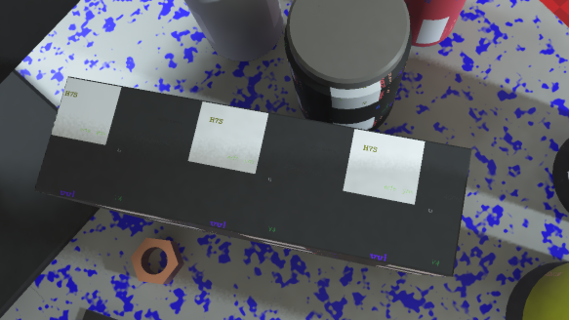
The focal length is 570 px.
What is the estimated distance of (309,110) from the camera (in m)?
0.40

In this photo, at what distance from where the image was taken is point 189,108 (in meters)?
0.28

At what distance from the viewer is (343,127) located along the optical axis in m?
0.27

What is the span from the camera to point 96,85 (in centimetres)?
28.9

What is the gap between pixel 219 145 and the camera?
277mm

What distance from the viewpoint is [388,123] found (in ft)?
1.47

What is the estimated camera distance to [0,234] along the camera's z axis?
45.0 centimetres

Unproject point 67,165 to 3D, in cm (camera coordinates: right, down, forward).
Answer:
(-10.7, 0.3, 28.2)

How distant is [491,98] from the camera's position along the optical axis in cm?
44.3

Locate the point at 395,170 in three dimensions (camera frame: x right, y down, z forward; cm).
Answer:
(5.3, 0.5, 26.6)

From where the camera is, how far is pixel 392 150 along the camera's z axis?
0.27m

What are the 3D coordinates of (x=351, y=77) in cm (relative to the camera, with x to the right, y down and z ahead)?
(3.8, -4.6, 31.6)
